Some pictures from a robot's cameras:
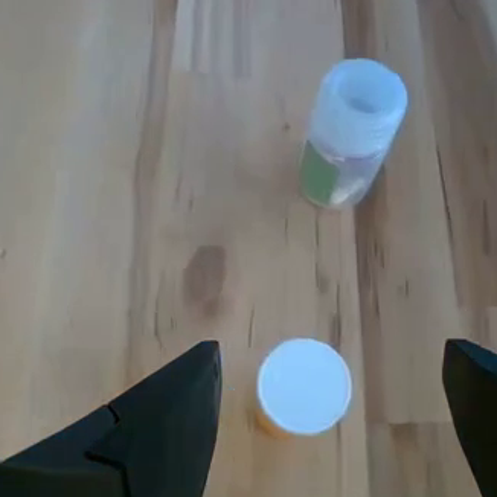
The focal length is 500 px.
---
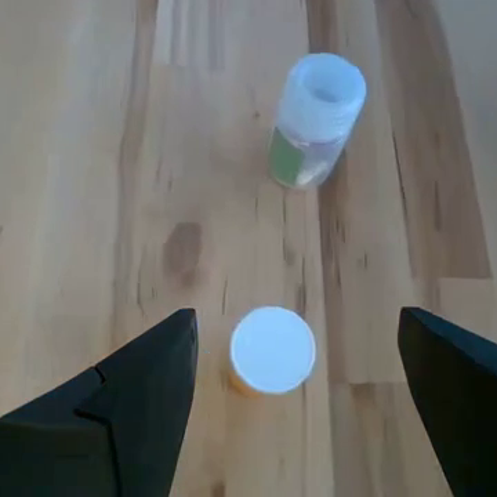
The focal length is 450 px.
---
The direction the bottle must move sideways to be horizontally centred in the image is left.
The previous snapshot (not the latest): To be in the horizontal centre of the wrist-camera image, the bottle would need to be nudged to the left.
